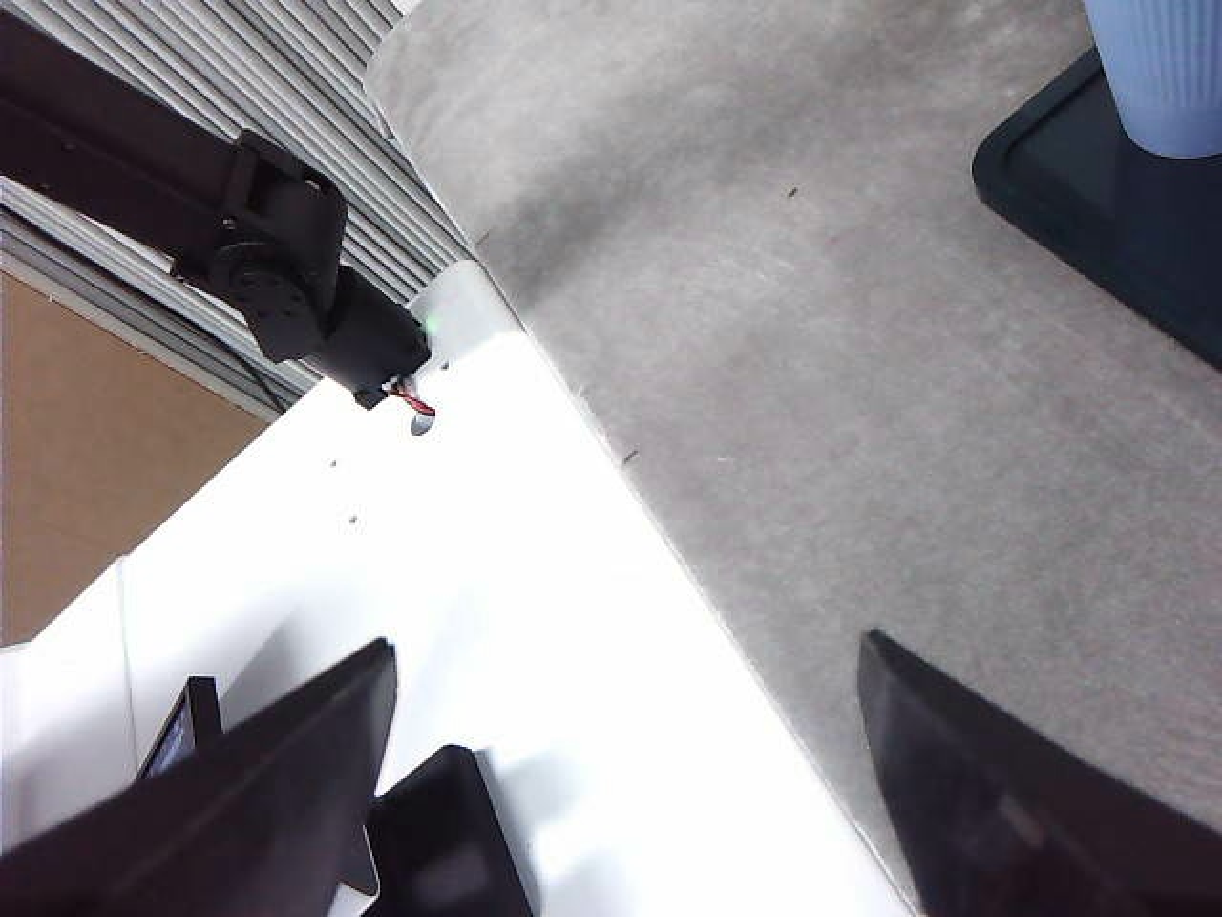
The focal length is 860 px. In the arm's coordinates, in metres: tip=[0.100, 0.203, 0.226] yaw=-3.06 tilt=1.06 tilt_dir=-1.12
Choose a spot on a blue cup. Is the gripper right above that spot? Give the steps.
Blue cup: pixel (1159, 46)
Spot straight below the gripper: (974, 860)
Gap right in the image ≈ 0.125 m
Gap up in the image ≈ 0.226 m
Image right, in the arm's axes = (cos(yaw), sin(yaw)) = (cos(-3.06), sin(-3.06)) = (-0.997, -0.082)
Image up, in the arm's axes = (-sin(yaw), cos(yaw)) = (0.082, -0.997)
Move = gap right · image right + gap up · image up = 0.125 · (-0.997, -0.082) + 0.226 · (0.082, -0.997) = (-0.106, -0.236) m
New position = tip + move = (0.100, 0.203) + (-0.106, -0.236) = (-0.006, -0.033) m
Length of the move = √((-0.106)² + (-0.236)²) = 0.259 m
Lined up (within 0.02 m)? 0.259 ≥ 0.02, so no
